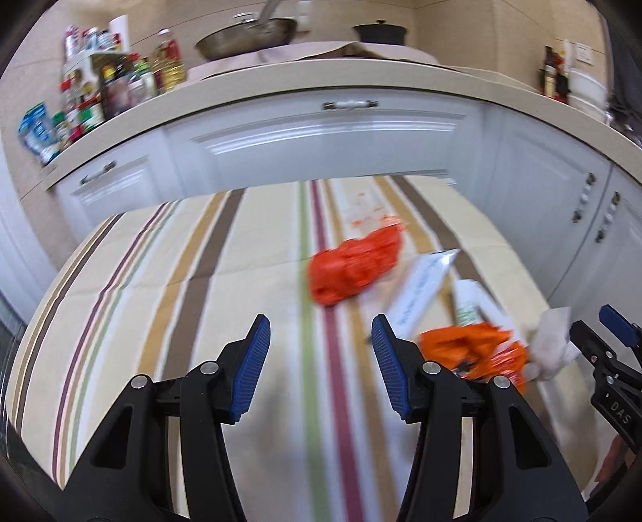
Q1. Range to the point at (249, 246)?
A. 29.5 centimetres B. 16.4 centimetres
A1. A

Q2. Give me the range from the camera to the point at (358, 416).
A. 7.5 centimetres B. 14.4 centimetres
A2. B

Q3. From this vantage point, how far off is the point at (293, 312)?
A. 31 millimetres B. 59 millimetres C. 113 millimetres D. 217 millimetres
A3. D

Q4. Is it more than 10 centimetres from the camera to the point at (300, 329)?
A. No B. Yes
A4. B

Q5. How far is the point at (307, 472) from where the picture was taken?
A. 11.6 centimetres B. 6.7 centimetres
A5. A

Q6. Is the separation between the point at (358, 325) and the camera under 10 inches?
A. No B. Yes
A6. B

